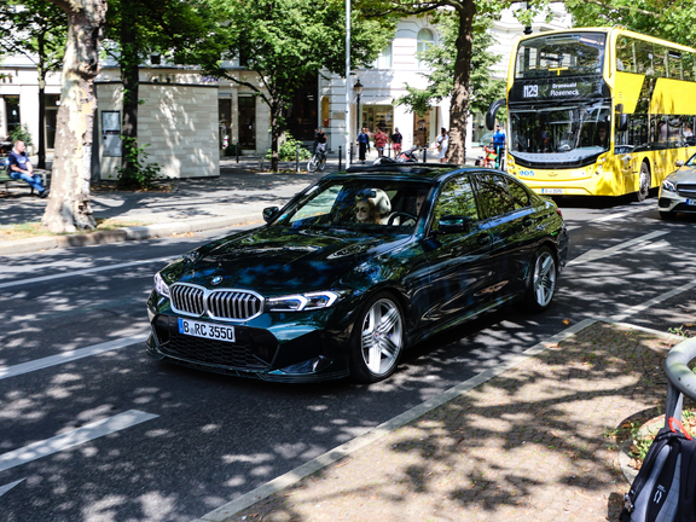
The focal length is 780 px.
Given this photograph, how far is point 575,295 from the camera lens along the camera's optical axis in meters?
8.79

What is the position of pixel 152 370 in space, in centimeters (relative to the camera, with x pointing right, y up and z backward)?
(-152, -85, -604)

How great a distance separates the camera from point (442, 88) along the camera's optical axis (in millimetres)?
45540

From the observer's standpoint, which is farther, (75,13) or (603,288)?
(75,13)

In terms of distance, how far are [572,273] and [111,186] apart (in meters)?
16.7

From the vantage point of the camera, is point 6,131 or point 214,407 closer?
point 214,407

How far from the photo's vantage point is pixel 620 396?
5.16m

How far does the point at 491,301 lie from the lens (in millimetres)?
7010

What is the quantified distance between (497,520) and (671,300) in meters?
5.78

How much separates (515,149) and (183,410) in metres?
16.3

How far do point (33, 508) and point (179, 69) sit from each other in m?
41.4

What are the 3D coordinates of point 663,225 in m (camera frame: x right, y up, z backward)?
(6.30, 0.71, -15.49)

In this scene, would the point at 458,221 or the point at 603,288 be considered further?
the point at 603,288

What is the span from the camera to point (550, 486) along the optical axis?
12.7 ft

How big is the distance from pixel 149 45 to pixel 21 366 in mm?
19556

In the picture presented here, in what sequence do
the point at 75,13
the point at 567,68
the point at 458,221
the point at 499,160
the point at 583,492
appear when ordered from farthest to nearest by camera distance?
the point at 499,160 > the point at 567,68 > the point at 75,13 > the point at 458,221 > the point at 583,492

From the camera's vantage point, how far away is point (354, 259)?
564cm

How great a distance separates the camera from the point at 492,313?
26.1 feet

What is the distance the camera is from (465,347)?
671cm

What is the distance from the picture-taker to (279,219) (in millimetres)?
7069

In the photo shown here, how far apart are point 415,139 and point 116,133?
3033 cm

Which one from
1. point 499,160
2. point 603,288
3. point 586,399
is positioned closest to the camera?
point 586,399

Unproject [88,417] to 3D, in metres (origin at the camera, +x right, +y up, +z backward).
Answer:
(-1.69, -1.02, -5.06)
